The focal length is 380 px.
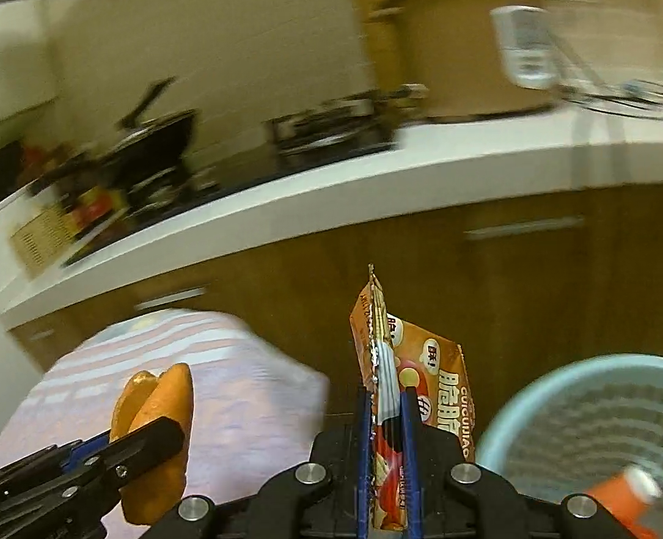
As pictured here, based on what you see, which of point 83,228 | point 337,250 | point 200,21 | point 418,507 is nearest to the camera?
point 418,507

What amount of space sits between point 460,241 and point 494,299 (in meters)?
0.096

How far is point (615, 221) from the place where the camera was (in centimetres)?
34.7

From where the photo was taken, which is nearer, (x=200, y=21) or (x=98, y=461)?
(x=98, y=461)

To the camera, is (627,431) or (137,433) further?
(627,431)

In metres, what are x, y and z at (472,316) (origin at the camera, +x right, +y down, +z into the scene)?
(0.182, 0.059, 0.463)

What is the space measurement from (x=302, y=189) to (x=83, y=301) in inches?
19.62

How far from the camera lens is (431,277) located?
1.461ft

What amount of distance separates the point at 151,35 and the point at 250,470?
114.2 centimetres

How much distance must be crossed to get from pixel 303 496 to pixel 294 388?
31.3 centimetres

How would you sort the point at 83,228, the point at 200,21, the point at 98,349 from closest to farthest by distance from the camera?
the point at 98,349
the point at 200,21
the point at 83,228

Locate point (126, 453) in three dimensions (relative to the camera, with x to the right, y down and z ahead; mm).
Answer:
(-87, 70, 123)

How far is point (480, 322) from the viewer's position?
466mm

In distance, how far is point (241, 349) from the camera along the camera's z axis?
38.9 cm

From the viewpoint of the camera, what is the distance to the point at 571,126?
1.191 feet

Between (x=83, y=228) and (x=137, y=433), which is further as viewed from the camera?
(x=83, y=228)

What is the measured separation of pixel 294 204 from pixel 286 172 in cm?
10.2

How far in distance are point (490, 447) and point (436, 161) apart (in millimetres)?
272

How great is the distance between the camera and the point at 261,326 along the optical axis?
544 mm

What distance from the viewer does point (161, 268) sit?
50.5 centimetres

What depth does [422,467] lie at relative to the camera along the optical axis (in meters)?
0.078

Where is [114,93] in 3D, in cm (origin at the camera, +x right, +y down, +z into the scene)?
(-70.7, -57.0, 96.1)

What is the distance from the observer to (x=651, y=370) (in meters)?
0.241
